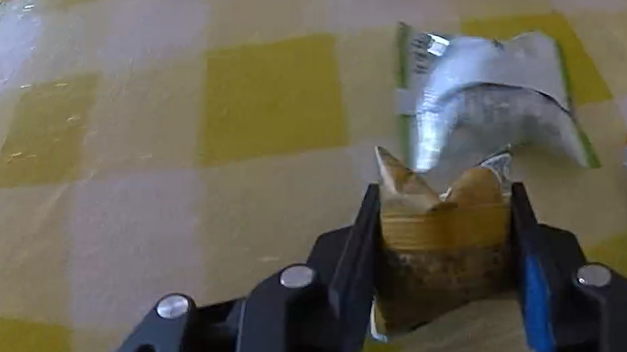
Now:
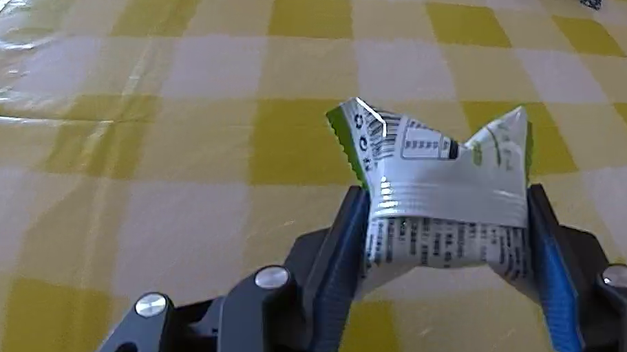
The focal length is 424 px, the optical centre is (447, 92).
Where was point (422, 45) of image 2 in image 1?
[172, 174]
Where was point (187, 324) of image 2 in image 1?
on the gripper
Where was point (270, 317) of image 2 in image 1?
on the gripper
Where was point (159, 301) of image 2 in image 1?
on the gripper
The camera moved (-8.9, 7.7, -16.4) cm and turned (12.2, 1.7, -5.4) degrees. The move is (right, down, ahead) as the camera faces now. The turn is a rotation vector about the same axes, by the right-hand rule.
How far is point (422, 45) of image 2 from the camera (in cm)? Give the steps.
Match in image 1: (172, 174)
Lens distortion: too large to triangulate
Depth by eye ≈ 28.0 cm
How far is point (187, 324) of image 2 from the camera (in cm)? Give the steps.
Match in image 1: it moves with the camera, so can't triangulate
Depth by eye ≈ 6.4 cm
